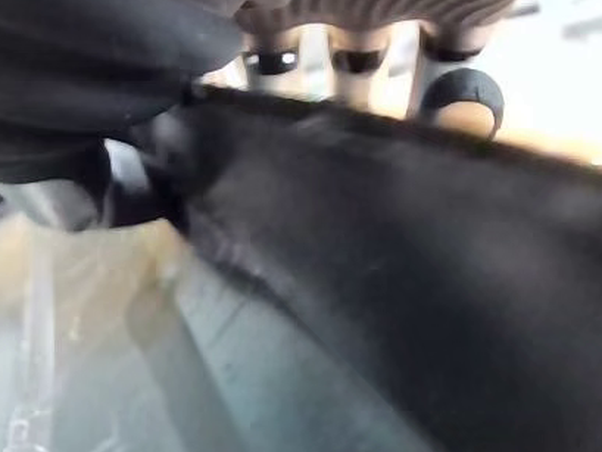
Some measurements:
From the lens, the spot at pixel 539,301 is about 2.5 inches away.
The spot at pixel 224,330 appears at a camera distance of 4.8 inches.
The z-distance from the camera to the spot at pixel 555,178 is 2.5 inches.
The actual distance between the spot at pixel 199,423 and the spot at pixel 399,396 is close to 2.2 inches.
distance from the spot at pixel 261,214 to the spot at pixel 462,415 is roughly 2.3 inches
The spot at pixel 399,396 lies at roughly 3.1 inches from the camera.
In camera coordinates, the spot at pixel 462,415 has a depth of 2.8 inches.
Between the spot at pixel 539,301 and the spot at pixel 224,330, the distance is 3.2 inches.
